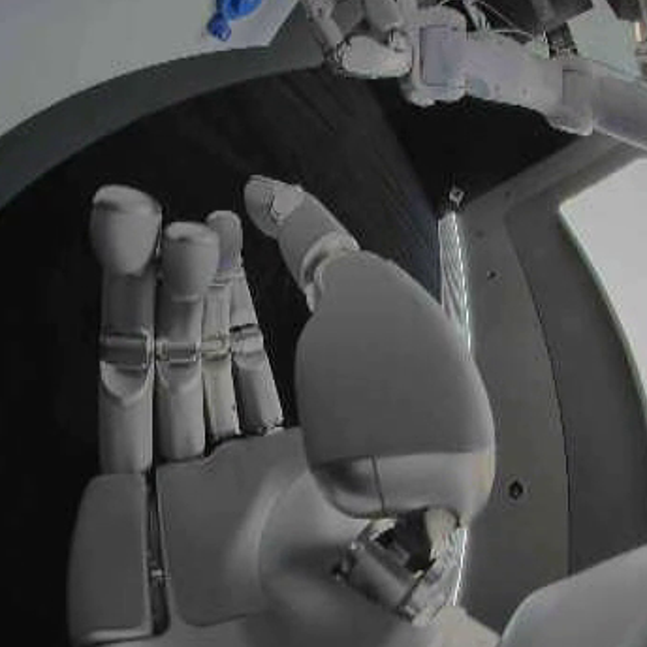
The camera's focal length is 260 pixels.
**What's the z-distance of point x=504, y=356 from the camera (feet)? Leave out the unit.**
5.4

**What's the z-distance of point x=497, y=378 from the camera (feet)? Leave out the unit.**
5.3

**What's the z-distance of point x=457, y=183 from the camera (feet)? Leave out the unit.**
8.2

**What's the z-distance of point x=348, y=204 from the camera (feet)? Leave out the unit.**
4.2

